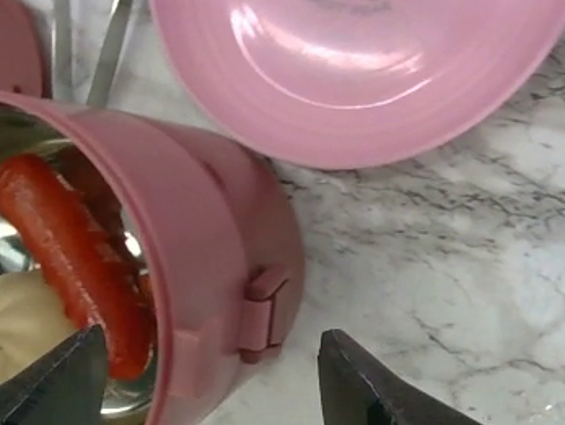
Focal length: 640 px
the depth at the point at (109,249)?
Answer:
9.1in
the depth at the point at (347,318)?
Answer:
12.9in
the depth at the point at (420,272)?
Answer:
12.4in
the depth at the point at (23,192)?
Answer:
9.0in
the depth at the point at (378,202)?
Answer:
12.6in
